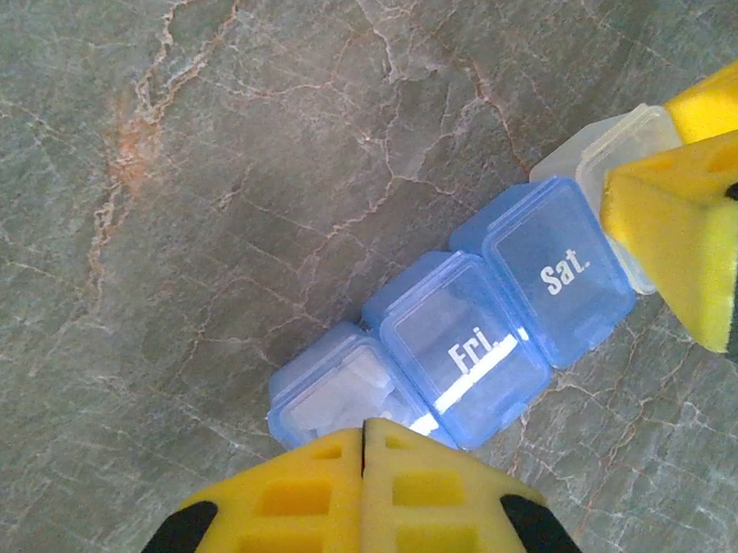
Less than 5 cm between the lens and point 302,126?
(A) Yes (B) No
B
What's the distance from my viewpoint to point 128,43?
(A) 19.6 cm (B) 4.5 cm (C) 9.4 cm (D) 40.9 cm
C
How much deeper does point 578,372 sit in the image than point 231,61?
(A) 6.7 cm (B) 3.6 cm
B
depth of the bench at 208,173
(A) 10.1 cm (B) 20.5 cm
A
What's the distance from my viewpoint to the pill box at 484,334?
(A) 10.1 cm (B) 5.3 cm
A
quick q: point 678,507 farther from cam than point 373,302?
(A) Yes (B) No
A
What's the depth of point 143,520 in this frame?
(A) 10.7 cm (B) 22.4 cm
A
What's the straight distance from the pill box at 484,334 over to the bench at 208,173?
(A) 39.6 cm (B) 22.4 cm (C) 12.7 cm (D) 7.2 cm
D
